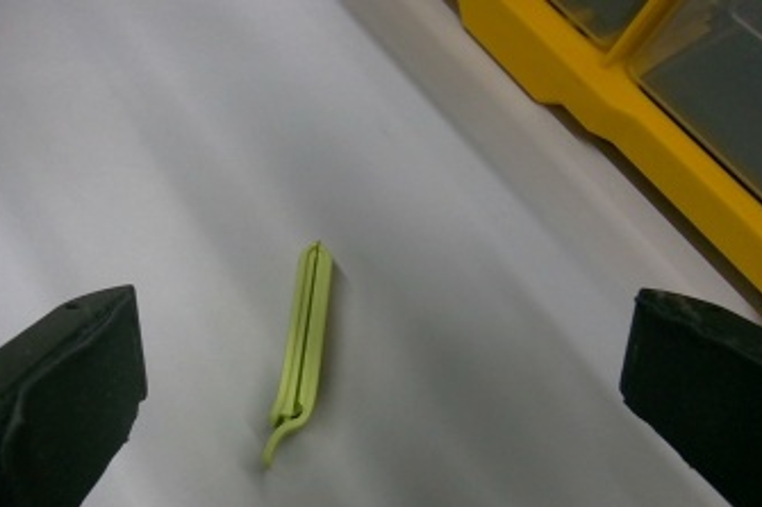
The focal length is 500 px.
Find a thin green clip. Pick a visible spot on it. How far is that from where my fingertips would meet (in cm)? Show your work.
Where the fingertips would meet: at (379, 301), depth: about 11.2 cm
Thin green clip: at (292, 408), depth: about 13.5 cm
Ahead = object depth - fingertip depth = 13.5 - 11.2 = 2.3 cm
Right of the fingertips: about -2.2 cm
Down from the fingertips: about 3.1 cm
Straight-line distance = sqrt(ahead^2 + right^2 + down^2) = sqrt(2.3^2 + (-2.2)^2 + 3.1^2) = 4.4 cm
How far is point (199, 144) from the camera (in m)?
0.178
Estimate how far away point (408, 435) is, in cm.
14.6
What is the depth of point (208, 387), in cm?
14.5
